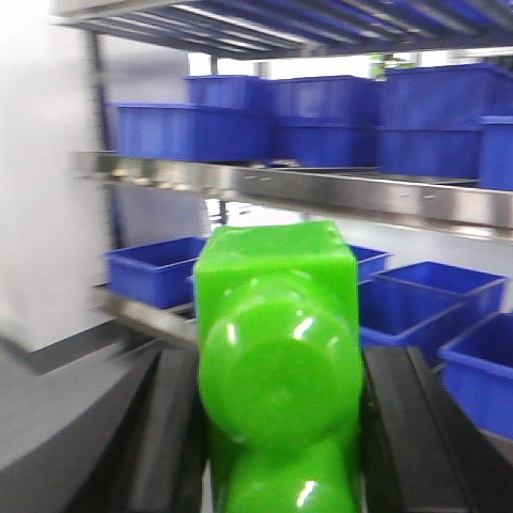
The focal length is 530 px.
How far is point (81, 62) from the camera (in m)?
2.018
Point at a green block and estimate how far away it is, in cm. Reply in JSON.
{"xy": [277, 362], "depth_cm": 9.1}
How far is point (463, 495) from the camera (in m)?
0.071
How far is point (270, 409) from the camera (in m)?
0.093
